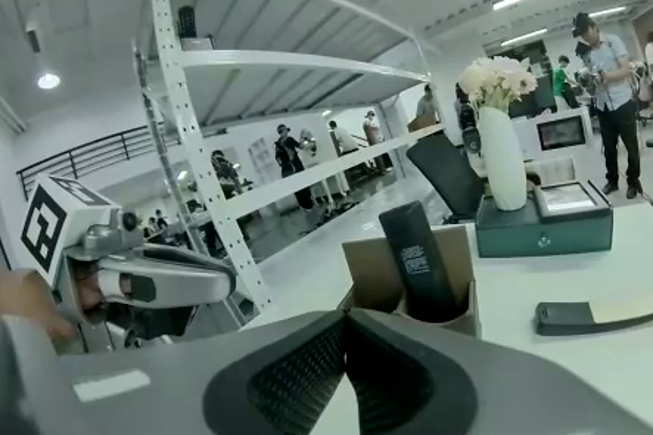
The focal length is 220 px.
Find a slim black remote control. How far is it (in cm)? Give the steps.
Location: (419, 261)
Opposite edges: (399, 272), (441, 257)
Size in pixels = √((441 - 399)² + (272 - 257)²) = 45 px
Actual size ≈ 4.9 cm
Distance from the camera = focal length × actual size / size in pixels = 220 × 4.9 / 45 = 24.0 cm
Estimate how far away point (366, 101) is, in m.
1.889
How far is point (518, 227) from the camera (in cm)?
33.1
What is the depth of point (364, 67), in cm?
104.3
